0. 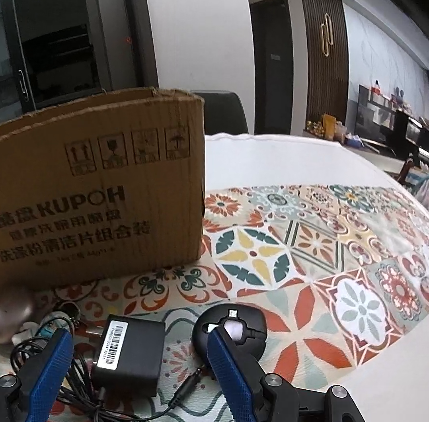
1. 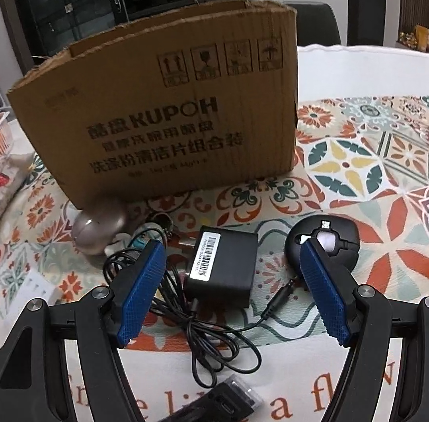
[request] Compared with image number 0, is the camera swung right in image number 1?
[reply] no
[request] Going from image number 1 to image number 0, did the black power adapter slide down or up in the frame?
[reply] down
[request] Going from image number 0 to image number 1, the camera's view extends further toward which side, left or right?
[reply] left
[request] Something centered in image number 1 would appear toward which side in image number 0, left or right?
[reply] left
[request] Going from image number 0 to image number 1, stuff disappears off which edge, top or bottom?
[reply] top
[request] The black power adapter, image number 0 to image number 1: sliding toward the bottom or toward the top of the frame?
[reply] toward the top
